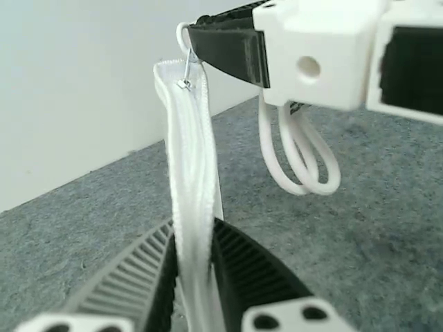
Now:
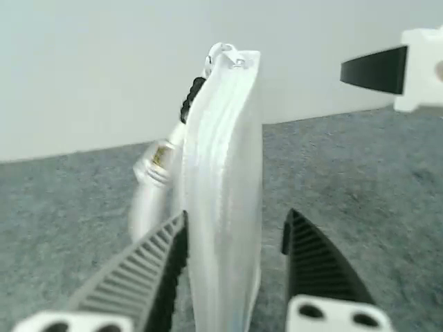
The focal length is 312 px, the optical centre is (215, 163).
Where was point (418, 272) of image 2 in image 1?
[370, 226]
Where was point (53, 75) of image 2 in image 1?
out of view
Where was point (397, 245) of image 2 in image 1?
[346, 207]
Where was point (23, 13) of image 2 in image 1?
out of view
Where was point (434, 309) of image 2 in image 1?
[394, 259]
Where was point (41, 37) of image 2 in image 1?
out of view
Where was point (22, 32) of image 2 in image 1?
out of view
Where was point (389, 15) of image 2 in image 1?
out of view
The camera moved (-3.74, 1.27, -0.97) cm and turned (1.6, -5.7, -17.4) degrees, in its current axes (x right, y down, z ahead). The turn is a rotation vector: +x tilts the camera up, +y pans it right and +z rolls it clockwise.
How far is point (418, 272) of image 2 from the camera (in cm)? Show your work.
Match in image 1: (370, 226)
Lens distortion: small
Corrected for the turn = (370, 226) rotated by (-1.6, 5.7, 17.4) degrees = (382, 290)
Disparity in x = 382 - 418 = -36 px
Pixels from centre = 382 - 215 = 167 px
Depth = (focal length * move right - pixels from centre * move ahead) / disparity = (312 * (-3.74) - 167 * (-0.97)) / (-36) = (-1166.88 - (-161.99)) / (-36) = -1004.89 / (-36) = 27.9 cm
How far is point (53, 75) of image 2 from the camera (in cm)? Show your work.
Match in image 1: out of view, so can't triangulate
Estimated depth ≈ 38.2 cm
